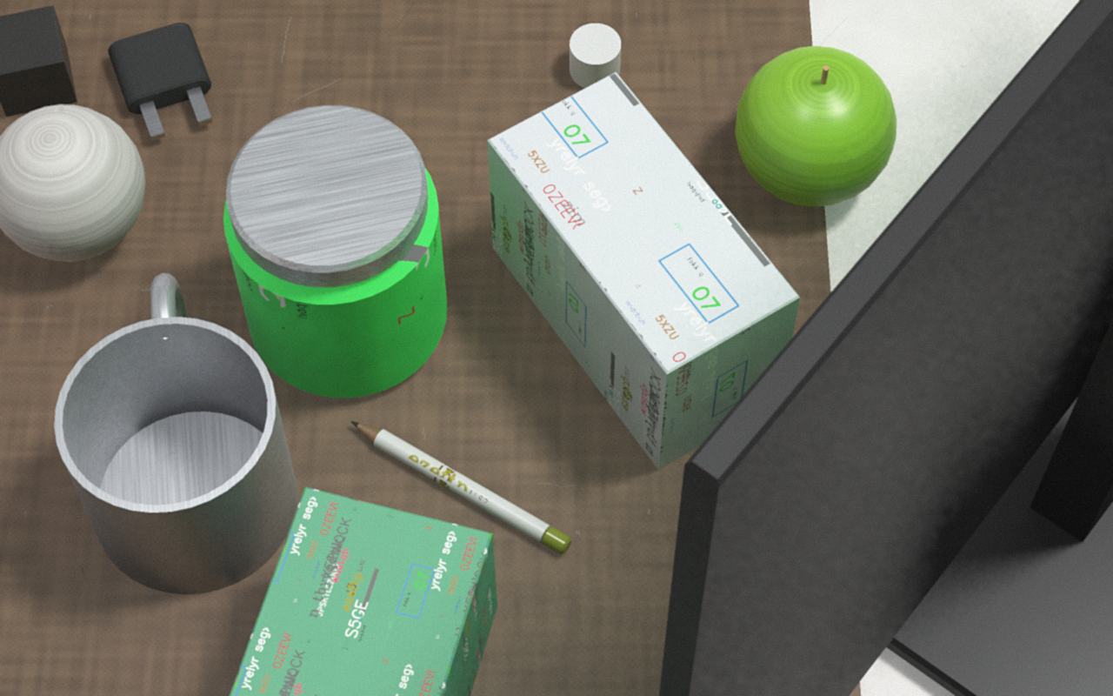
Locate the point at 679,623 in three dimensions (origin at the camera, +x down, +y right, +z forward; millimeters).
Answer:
(59, 27, 468)

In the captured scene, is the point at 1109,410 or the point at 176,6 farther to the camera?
the point at 176,6

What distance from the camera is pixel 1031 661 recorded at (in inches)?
33.20

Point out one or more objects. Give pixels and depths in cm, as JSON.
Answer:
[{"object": "cap", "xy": [594, 54], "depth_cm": 97.6}, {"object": "box", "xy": [636, 265], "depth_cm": 84.6}]

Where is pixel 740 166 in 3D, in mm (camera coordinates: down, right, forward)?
(-81, 82, 969)

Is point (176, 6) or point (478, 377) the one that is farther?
point (176, 6)

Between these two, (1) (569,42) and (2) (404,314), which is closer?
(2) (404,314)

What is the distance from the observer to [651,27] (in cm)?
100.8

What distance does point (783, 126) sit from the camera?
0.911m

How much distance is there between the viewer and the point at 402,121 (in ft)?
3.222

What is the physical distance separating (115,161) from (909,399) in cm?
48.1

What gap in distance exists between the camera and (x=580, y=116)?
88.1 cm

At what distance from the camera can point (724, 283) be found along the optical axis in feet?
2.762

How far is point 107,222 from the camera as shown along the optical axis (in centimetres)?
90.7

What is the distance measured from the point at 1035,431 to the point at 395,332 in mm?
261

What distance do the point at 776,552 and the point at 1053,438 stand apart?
1.422 ft

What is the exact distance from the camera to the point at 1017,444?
0.738 meters

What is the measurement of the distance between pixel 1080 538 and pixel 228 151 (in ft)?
1.335
